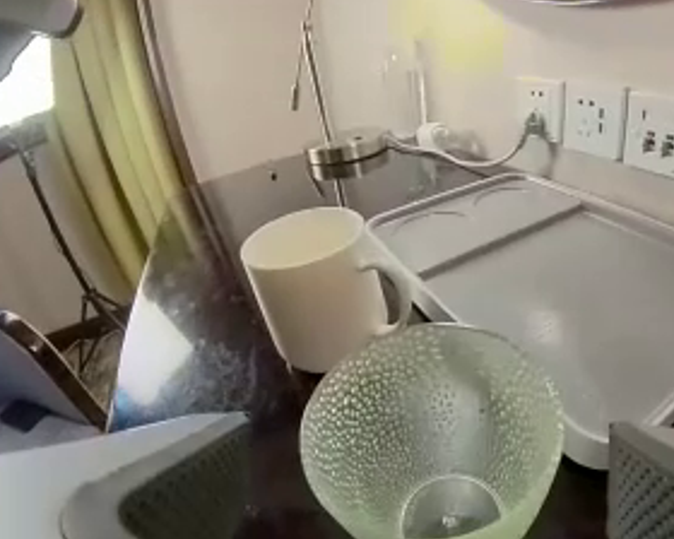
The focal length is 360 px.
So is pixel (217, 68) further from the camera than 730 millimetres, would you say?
yes
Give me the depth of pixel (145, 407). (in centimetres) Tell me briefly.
Pixel (145, 407) lies at roughly 27.1 centimetres from the camera.
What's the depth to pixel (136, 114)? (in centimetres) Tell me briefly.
Looking through the camera, pixel (136, 114) is about 120.5 centimetres away.
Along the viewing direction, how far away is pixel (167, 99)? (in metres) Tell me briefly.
The z-distance from the camera to pixel (167, 99) is 1.175 metres.
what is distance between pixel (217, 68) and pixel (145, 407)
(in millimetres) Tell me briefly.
The actual distance between pixel (217, 68) and pixel (145, 407) is close to 1241 millimetres.
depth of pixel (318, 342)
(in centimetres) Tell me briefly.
Pixel (318, 342) is at a depth of 23.3 centimetres.
